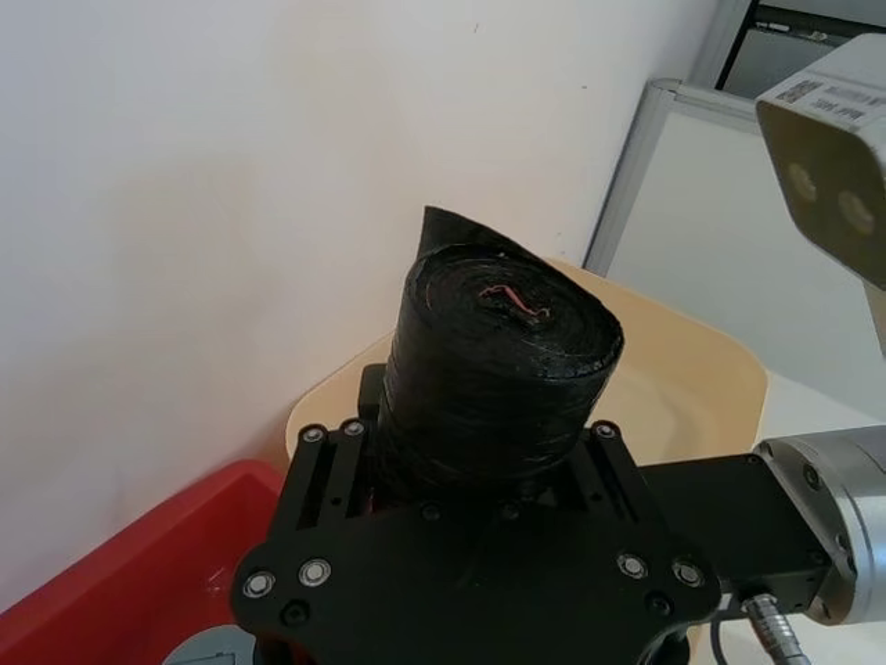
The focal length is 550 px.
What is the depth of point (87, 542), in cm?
24.0
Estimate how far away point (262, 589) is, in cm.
9.8
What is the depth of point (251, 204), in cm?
23.4
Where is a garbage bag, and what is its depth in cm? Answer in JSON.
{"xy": [493, 362], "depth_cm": 10.7}
